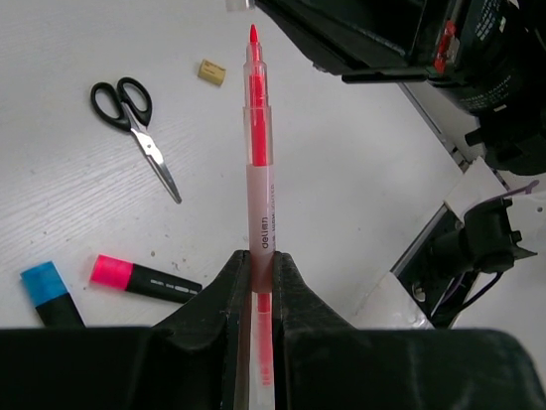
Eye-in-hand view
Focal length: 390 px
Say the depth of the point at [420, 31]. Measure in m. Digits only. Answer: 0.157
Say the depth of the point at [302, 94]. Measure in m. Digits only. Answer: 0.593
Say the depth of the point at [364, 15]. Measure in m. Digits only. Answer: 0.153
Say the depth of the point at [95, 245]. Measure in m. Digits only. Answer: 0.374
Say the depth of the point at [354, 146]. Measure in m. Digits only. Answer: 0.609
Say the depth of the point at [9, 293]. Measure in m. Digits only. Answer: 0.327
